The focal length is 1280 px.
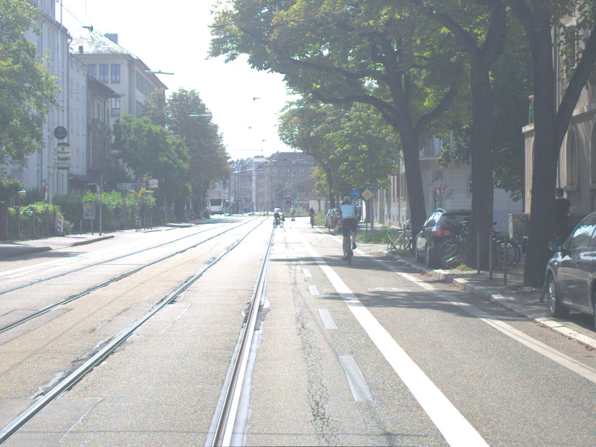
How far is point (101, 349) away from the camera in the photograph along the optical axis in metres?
13.7

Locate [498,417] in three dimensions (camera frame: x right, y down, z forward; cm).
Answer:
(149, 143, 948)

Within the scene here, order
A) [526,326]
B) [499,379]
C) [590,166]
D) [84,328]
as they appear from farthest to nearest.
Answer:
[590,166]
[526,326]
[84,328]
[499,379]

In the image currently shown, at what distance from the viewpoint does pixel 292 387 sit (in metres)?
10.8

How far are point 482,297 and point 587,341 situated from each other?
720 cm

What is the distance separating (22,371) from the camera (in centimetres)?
1181

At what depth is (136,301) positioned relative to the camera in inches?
800

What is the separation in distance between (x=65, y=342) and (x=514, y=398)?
5.92 m

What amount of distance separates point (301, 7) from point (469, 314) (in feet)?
74.2

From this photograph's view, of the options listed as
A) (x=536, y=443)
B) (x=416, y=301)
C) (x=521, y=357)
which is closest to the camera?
(x=536, y=443)

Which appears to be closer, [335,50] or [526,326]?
[526,326]

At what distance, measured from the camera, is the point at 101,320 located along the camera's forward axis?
56.3 ft

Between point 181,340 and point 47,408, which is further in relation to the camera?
point 181,340

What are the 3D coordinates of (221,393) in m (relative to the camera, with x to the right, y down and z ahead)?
(-0.62, 1.37, 10.35)

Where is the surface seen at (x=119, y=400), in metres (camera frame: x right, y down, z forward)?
(-1.40, 1.38, 10.03)

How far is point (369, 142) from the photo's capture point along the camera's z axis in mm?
62945

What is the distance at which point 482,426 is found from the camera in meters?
9.03

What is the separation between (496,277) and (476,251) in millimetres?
2237

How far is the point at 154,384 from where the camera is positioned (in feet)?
36.0

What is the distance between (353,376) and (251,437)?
10.3ft

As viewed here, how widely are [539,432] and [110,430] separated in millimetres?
2976

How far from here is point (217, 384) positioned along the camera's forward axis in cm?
1097

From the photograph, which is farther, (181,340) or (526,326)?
(526,326)
